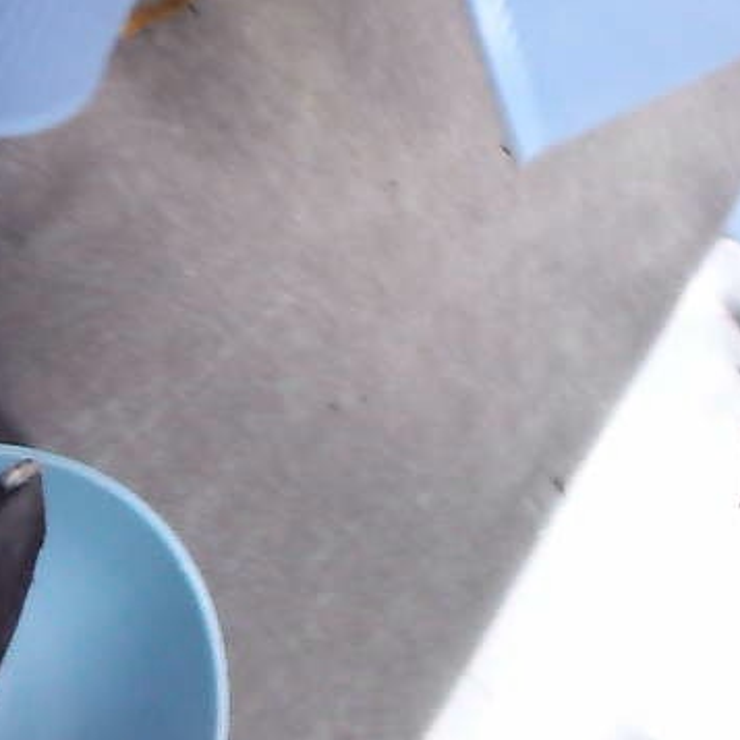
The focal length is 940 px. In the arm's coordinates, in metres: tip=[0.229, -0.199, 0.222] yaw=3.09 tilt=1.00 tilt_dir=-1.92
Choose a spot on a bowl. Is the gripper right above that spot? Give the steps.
Bowl: pixel (112, 635)
Going straight down, the gripper lands at: (135, 691)
Gap right in the image ≈ -0.008 m
Gap up in the image ≈ 0.016 m
Image right, in the arm's axes = (cos(yaw), sin(yaw)) = (cos(3.09), sin(3.09)) = (-0.999, 0.052)
Image up, in the arm's axes = (-sin(yaw), cos(yaw)) = (-0.052, -0.999)
Move = gap right × image right + gap up × image up = -0.008 × (-0.999, 0.052) + 0.016 × (-0.052, -0.999) = (0.007, -0.016) m
Goal = tip + move = (0.229, -0.199) + (0.007, -0.016) = (0.236, -0.215) m
Length of the move = √(0.007² + (-0.016)²) = 0.017 m
Lined up (within 0.02 m)? 0.017 < 0.02, so yes
